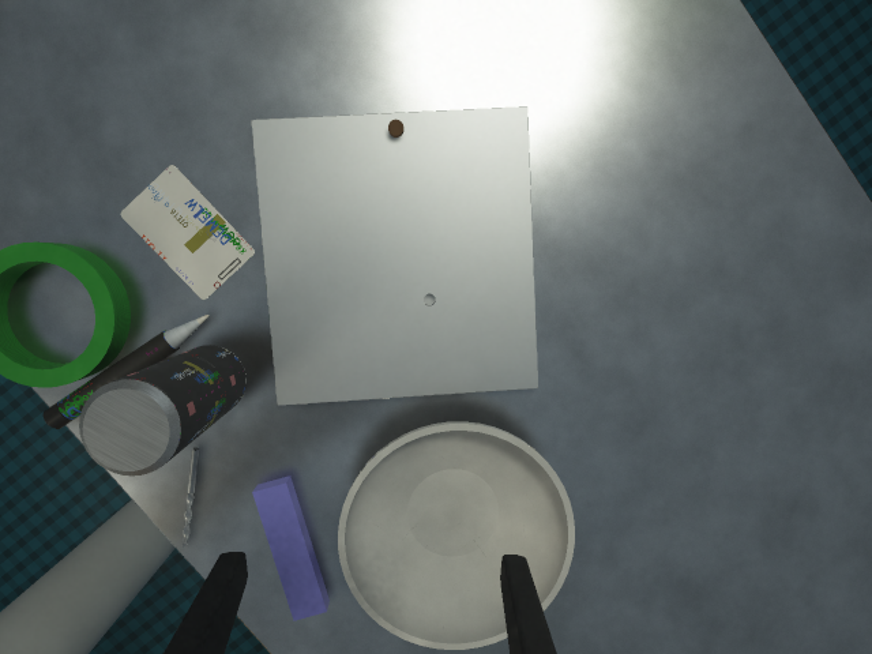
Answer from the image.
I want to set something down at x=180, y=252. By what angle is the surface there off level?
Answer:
0 deg
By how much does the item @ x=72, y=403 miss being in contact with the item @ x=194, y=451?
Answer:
67 millimetres
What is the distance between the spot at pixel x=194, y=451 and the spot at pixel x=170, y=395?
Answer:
144 millimetres
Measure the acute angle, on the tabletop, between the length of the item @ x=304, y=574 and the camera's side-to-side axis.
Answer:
75 deg
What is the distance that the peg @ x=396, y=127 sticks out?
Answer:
7 millimetres
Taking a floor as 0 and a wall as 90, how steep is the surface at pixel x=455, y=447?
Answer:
30 deg
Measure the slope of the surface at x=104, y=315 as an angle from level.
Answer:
0 deg
